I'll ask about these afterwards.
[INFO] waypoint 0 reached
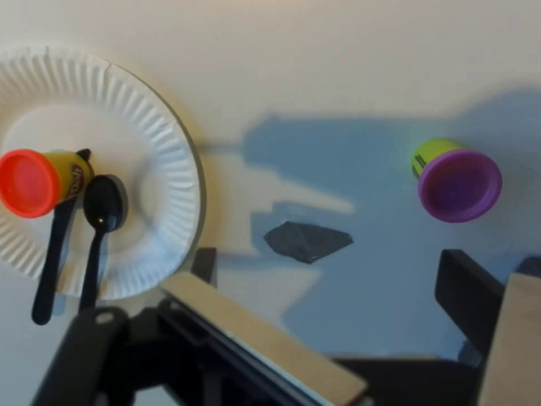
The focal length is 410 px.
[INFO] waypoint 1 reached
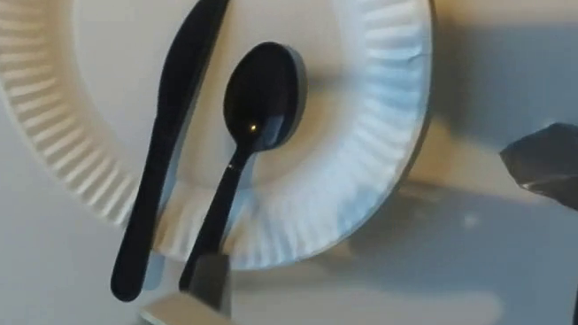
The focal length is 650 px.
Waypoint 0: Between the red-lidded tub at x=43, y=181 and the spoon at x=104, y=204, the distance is 5.8 cm.
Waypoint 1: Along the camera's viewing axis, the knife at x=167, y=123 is 32.4 cm out.
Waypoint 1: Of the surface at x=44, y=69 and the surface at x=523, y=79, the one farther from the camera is the surface at x=44, y=69.
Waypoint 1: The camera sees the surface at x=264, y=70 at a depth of 29.3 cm.
